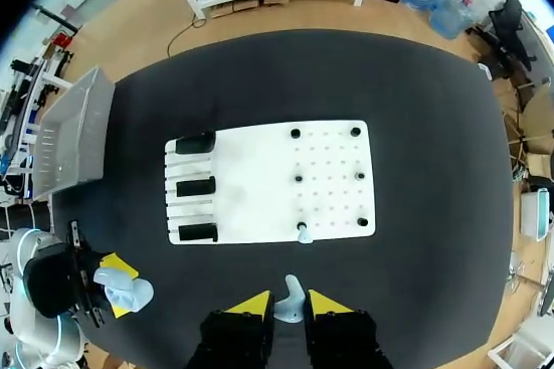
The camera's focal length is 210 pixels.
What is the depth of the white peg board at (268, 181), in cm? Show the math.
Real span ≈ 15.8 cm
Opposite edges: (266, 124), (272, 242)
Apparent span = √((272 − 266)² + (242 − 124)²) = 118 px
Depth = focal length × real span ÷ apparent span = 210 × 15.8 ÷ 118 = 28.1 cm
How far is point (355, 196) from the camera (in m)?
0.271
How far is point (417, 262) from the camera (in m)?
0.283
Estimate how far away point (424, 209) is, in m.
0.276
